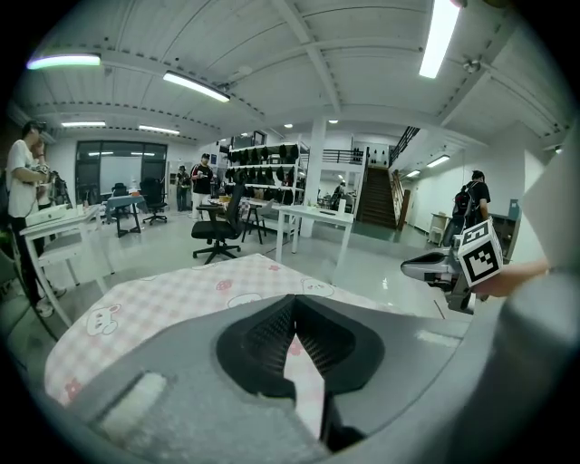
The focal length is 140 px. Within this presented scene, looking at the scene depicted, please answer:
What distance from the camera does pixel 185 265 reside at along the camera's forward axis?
135.2 cm

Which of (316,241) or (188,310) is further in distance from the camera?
(316,241)

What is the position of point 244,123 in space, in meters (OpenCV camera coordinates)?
(-1.365, -2.946, 3.234)

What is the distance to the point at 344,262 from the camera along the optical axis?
1.99 metres

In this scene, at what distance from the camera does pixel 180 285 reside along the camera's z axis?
0.25 meters

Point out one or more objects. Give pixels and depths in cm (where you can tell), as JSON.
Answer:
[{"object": "cloth", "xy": [171, 290], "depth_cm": 22.7}, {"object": "tablecloth", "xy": [307, 380]}]

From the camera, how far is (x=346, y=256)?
7.301 feet

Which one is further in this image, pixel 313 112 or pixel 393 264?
pixel 313 112

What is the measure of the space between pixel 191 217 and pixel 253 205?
213.0 centimetres

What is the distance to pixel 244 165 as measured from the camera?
289.4 centimetres

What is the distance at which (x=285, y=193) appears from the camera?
251.6cm

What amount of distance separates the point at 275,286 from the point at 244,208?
2.62m

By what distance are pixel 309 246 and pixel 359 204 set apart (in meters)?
2.79

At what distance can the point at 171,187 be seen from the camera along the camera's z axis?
12.775 ft

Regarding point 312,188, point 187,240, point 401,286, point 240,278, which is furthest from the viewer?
point 312,188

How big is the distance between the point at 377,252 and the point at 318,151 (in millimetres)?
2383

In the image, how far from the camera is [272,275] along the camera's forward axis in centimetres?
35.6

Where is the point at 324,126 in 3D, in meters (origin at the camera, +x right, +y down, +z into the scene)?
(0.684, -2.098, 2.435)
